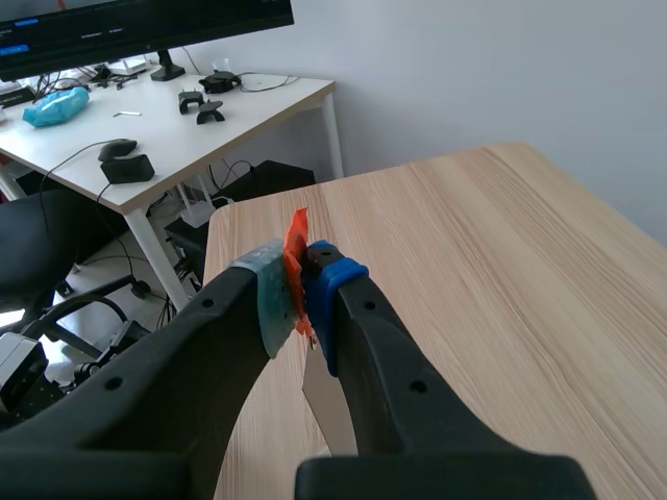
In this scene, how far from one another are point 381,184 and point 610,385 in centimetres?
45.5

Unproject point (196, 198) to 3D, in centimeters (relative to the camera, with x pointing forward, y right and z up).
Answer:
(126.6, -44.7, 15.4)

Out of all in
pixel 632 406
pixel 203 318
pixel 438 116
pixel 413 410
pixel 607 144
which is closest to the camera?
pixel 413 410

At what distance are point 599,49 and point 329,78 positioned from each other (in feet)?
2.27

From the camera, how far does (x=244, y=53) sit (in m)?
1.35

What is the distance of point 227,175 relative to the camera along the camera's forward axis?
1561 millimetres

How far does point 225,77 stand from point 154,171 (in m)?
0.51

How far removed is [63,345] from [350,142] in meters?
1.30

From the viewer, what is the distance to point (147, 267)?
1812 millimetres

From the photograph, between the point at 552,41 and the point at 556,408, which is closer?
the point at 556,408

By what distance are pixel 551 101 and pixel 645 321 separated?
60.8 centimetres

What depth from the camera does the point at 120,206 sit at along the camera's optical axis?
80.8 centimetres

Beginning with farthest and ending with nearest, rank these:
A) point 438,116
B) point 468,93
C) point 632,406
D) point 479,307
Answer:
point 438,116
point 468,93
point 479,307
point 632,406

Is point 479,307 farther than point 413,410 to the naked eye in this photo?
Yes

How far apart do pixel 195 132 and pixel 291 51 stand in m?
0.42

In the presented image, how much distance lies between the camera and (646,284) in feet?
1.55

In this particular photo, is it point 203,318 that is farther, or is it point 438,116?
point 438,116

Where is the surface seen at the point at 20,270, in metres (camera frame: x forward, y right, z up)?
(1.179, -0.937, -0.066)

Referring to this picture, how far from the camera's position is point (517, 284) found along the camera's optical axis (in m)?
0.50

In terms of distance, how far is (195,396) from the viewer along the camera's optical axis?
7.6cm

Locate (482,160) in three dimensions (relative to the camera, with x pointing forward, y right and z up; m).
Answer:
(0.733, 0.256, 0.157)

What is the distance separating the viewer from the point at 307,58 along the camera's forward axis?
121.1 centimetres

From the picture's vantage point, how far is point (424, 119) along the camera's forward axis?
109.7 centimetres
